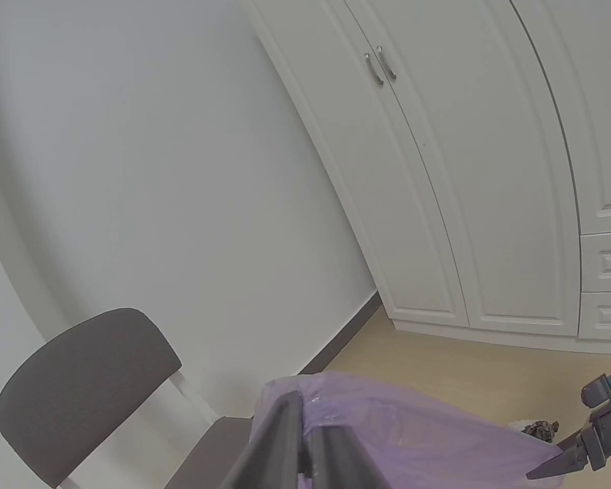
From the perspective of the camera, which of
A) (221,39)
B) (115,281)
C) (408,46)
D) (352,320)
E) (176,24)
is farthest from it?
(352,320)

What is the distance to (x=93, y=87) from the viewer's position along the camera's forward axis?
713 millimetres

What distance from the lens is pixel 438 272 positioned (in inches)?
36.26

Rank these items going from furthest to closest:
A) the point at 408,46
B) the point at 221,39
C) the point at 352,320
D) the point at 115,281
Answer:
1. the point at 352,320
2. the point at 221,39
3. the point at 115,281
4. the point at 408,46

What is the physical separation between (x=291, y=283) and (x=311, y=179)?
508 millimetres

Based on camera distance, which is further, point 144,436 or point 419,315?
point 419,315

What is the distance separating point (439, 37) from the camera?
0.549m

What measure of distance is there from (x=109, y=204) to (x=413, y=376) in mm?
1272

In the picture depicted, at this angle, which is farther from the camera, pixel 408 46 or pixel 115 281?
pixel 115 281

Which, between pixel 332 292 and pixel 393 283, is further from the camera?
pixel 332 292

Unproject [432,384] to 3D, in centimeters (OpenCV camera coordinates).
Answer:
(47.4, 51.4, 85.6)

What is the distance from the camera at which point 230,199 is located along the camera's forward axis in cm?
102.1

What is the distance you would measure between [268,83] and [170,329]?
3.805 feet

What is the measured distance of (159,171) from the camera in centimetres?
86.1

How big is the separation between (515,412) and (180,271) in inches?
47.03

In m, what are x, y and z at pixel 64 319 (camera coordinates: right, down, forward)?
(-0.751, 0.226, 0.629)

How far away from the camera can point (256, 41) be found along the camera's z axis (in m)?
1.142

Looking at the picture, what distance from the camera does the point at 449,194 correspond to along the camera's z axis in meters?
0.761

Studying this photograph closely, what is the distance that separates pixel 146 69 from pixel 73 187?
1.739 ft

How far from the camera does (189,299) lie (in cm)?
88.9

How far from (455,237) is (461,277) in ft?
0.515

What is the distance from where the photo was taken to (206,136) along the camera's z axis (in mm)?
972

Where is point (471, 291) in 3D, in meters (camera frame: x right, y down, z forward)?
(0.589, 0.160, 0.849)
